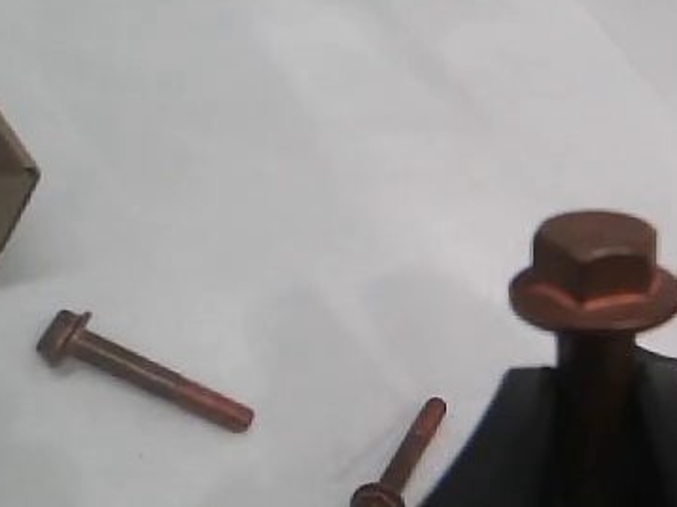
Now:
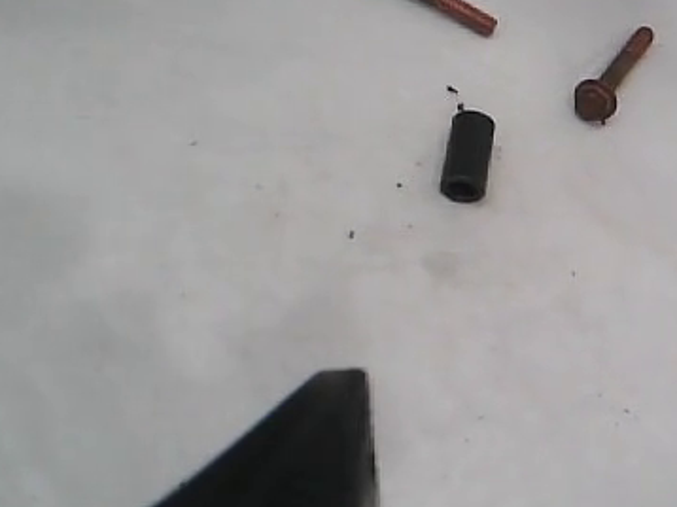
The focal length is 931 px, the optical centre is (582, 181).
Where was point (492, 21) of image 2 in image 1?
[248, 413]
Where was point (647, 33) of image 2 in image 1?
[438, 405]
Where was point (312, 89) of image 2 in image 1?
out of view
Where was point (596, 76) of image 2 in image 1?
[378, 475]
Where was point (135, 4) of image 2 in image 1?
out of view
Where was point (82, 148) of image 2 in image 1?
out of view
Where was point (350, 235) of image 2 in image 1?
out of view
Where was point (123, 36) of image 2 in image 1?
out of view
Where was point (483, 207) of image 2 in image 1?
out of view
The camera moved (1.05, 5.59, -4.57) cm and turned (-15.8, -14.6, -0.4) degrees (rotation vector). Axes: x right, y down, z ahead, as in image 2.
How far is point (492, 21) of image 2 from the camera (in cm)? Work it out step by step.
Match in image 1: (248, 413)
Lens distortion: small
With the camera's turn undone = (248, 413) rotated by (15.8, 14.6, 0.4) degrees = (504, 144)
Disparity in y = 144 - 21 = 123 px
Pixels from centre = 144 - 181 = -37 px
Depth = (focal length × move down - pixels from centre × move ahead) / disparity = (931 × 5.59 - (-37) × (-4.57)) / 123 = (5204.29 - 169.09) / 123 = 5035.2 / 123 = 40.9 cm
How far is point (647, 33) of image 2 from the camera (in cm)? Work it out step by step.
Match in image 1: (438, 405)
Lens distortion: small
With the camera's turn undone = (438, 405) rotated by (15.8, 14.6, 0.4) degrees = (678, 142)
Disparity in y = 142 - 33 = 109 px
Pixels from centre = 142 - 181 = -39 px
Depth = (focal length × move down - pixels from centre × move ahead) / disparity = (931 × 5.59 - (-39) × (-4.57)) / 109 = (5204.29 - 178.23) / 109 = 5026.06 / 109 = 46.1 cm
